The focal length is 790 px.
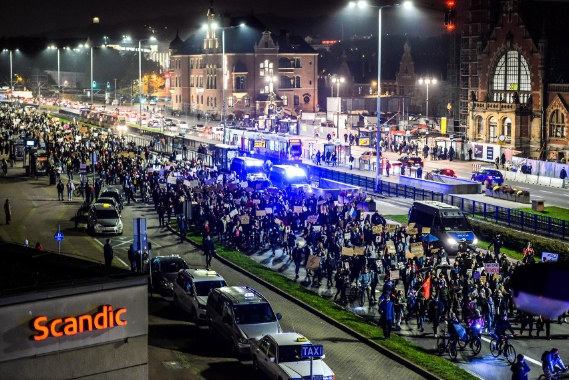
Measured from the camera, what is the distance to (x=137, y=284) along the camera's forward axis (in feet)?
55.5

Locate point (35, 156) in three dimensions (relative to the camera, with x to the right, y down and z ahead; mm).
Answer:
(-20297, -2717, 64688)

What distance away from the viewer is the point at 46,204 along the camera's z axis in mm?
50875

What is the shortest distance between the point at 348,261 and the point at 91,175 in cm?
4084

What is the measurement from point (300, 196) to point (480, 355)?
24999 millimetres

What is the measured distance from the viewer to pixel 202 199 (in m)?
45.6

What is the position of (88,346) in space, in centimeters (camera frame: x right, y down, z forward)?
(-402, 320, 1630)

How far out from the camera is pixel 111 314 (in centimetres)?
1659

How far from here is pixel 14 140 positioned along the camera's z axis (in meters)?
78.3

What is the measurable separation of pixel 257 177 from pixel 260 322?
32.6 metres

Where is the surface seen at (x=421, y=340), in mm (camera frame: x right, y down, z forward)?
(4068, 4454, 23562)

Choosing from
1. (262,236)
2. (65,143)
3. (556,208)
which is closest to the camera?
(262,236)

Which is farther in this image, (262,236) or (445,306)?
(262,236)

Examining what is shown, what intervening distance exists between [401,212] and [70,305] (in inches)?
1288

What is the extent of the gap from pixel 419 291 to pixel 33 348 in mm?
13670

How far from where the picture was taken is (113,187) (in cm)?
5869

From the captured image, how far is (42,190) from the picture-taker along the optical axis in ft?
190

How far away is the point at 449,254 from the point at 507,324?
13.6 meters

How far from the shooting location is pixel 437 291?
2536 centimetres

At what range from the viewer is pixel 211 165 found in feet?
225

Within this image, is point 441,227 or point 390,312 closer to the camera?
point 390,312

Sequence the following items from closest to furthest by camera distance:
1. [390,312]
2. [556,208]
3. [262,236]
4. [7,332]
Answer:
[7,332] → [390,312] → [262,236] → [556,208]

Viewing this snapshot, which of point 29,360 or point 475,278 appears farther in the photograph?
point 475,278
